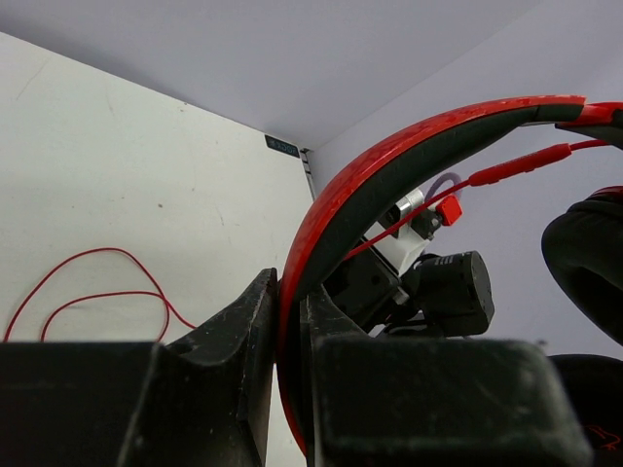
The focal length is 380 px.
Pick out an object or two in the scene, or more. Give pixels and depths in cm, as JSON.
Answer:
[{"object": "headband", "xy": [409, 155], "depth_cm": 10.9}]

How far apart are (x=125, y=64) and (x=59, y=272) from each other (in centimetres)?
34.4

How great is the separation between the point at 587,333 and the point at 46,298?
2.507ft

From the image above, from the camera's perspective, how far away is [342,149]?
3.019ft

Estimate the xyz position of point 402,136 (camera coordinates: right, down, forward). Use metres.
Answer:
(0.029, -0.029, 0.111)

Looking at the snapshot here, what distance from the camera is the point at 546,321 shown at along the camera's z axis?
642mm

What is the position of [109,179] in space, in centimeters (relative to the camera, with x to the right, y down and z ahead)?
(-26.6, -7.9, 51.8)

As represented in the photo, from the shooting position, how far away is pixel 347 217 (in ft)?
0.362

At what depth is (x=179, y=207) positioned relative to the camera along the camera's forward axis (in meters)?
0.589

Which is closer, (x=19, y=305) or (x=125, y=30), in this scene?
(x=19, y=305)

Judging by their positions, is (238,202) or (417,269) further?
(238,202)

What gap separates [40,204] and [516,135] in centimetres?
74.8

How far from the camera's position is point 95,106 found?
544 mm

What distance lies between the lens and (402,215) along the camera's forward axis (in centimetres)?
28.0

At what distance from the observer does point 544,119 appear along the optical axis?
0.115m

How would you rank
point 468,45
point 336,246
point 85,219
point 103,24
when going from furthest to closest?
point 468,45 > point 103,24 > point 85,219 > point 336,246

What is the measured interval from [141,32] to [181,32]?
55 millimetres

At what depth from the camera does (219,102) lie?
717mm
